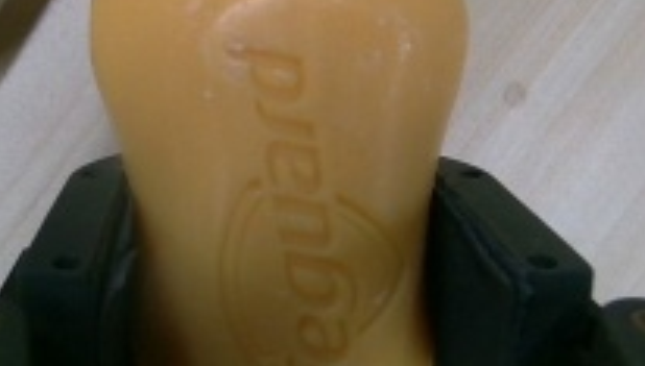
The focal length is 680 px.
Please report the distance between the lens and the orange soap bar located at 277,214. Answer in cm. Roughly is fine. Approx. 8 cm
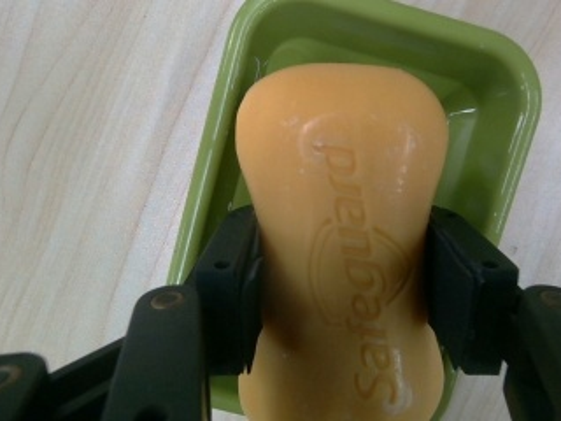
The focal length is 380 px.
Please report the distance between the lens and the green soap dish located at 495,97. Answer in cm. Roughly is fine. Approx. 11 cm
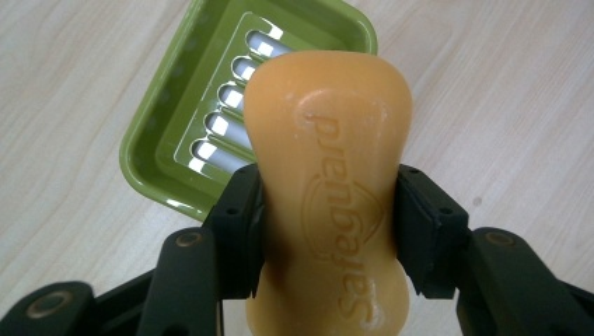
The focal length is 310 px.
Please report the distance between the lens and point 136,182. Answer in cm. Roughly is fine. Approx. 14 cm
